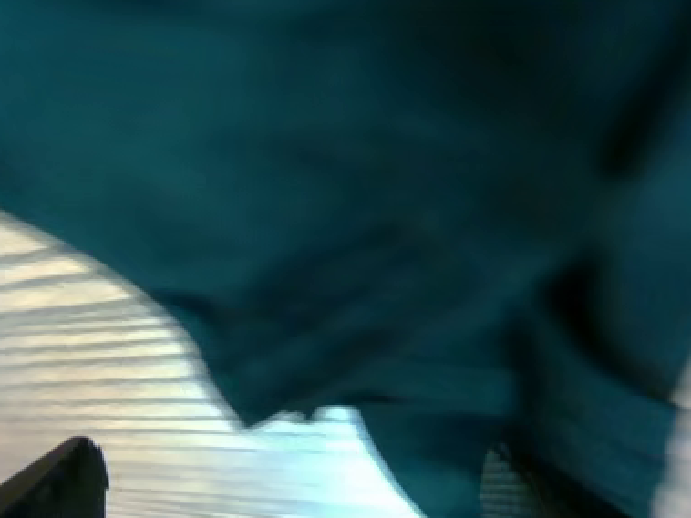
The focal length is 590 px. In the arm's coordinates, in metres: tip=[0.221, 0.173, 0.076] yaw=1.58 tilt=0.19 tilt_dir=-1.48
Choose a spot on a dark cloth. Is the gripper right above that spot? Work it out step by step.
Dark cloth: at (389, 137)
Going straight down, the gripper lands at: (348, 251)
Error right in the picture ≈ 0.009 m
Error up in the picture ≈ 0.033 m
Picture right, in the arm's axes = (cos(yaw), sin(yaw)) = (cos(1.58), sin(1.58)) = (-0.009, 1.000)
Picture up, in the arm's axes = (-sin(yaw), cos(yaw)) = (-1.000, -0.009)
Move = error right × picture right + error up × picture up = 0.009 × (-0.009, 1.000) + 0.033 × (-1.000, -0.009) = (-0.033, 0.009) m
New position = tip + move = (0.221, 0.173) + (-0.033, 0.009) = (0.188, 0.182) m
Length of the move = √((-0.033)² + 0.009²) = 0.034 m
Lined up (within 0.02 m)? 0.034 ≥ 0.02, so no
